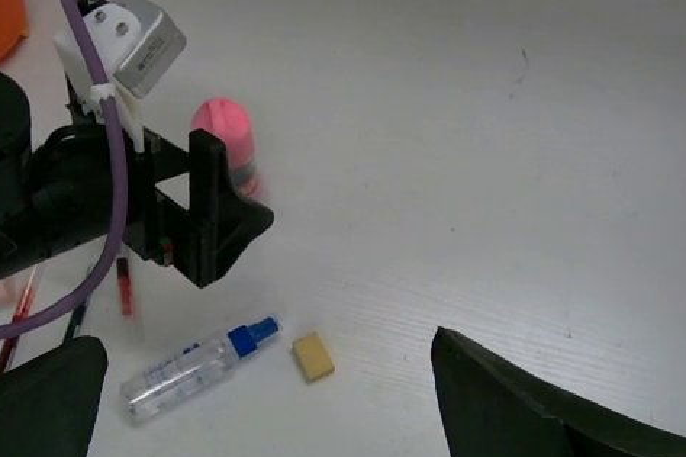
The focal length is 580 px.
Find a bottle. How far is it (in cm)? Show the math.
Location: (208, 361)
Endpoints: (126, 404), (278, 325)
Apparent span = sqrt((278 - 126)**2 + (404 - 325)**2) = 171 px
Real span ~ 12.7 cm
Depth = focal length * real span / apparent span = 580 * 12.7 / 171 = 43.1 cm
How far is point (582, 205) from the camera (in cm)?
48.5
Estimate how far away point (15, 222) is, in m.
0.284
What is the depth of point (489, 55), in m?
0.555
